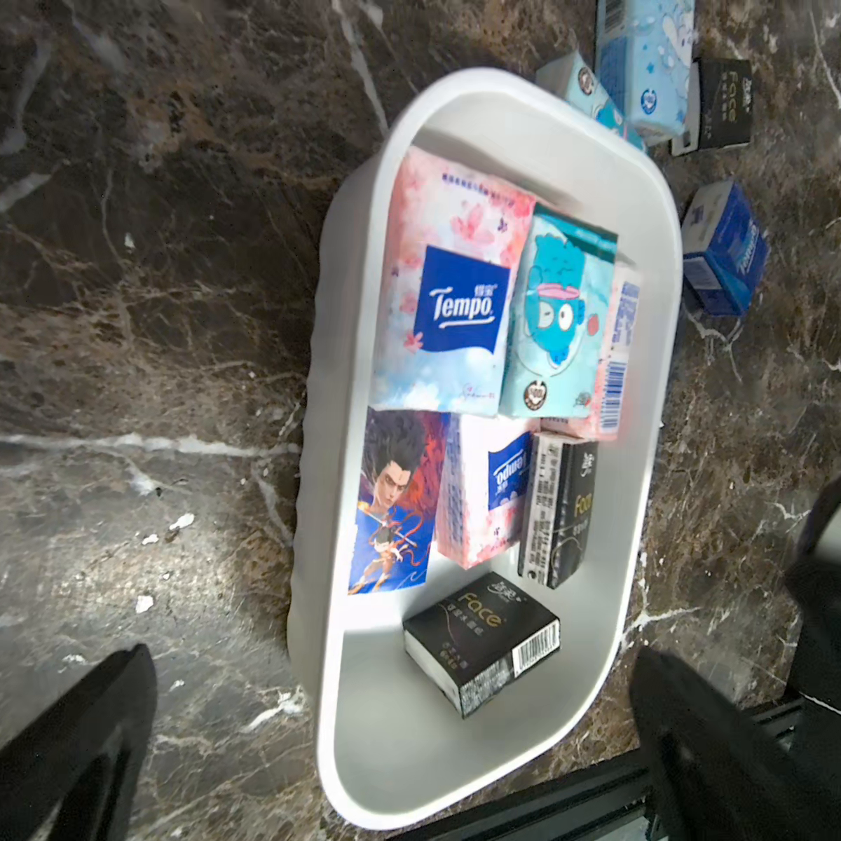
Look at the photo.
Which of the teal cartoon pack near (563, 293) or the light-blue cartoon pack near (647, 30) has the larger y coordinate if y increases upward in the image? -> The light-blue cartoon pack
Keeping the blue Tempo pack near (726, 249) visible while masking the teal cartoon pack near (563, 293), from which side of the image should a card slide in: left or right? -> Left
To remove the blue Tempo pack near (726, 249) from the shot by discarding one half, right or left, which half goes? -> Right
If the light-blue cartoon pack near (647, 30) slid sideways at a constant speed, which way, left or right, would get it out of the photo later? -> Left
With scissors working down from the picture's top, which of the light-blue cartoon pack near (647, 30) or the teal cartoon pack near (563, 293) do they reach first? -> The light-blue cartoon pack
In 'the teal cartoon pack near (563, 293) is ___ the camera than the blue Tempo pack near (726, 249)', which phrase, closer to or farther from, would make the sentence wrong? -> Farther from
